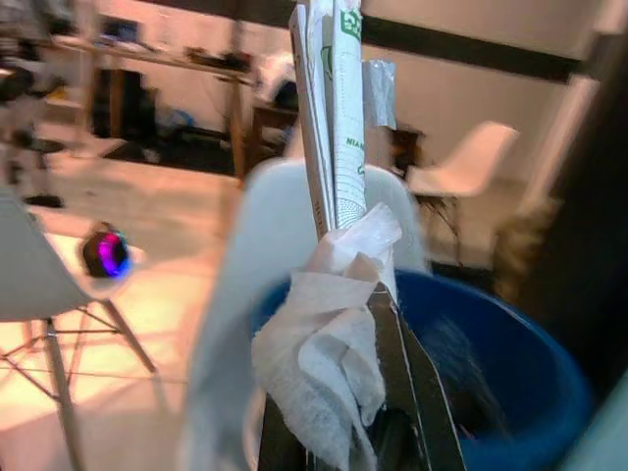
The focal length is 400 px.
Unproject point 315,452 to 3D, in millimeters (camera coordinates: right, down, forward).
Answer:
(0, 34, 61)

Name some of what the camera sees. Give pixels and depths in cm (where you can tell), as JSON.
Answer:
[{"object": "crumpled white tissue", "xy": [324, 364], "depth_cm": 6.4}, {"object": "flat white carton", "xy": [338, 118], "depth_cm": 12.9}, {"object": "bucket", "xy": [510, 392]}]

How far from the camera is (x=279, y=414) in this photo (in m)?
0.066

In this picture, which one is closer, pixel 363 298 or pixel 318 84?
pixel 363 298

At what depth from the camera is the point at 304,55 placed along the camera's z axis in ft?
0.441

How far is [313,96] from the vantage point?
131 millimetres

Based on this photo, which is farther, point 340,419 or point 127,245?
point 127,245

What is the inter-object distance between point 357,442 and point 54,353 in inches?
40.08

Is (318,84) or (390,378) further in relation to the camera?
(318,84)

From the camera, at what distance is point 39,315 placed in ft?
2.672

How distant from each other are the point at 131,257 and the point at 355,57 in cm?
97.3

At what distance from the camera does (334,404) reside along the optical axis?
0.204 feet

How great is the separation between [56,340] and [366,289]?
100.6 centimetres

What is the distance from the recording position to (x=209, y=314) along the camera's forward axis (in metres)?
0.576

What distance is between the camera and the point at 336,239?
0.095 metres

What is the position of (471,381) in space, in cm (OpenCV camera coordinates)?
(18.5, 17.6, 47.5)

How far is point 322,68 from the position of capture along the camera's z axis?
135 mm
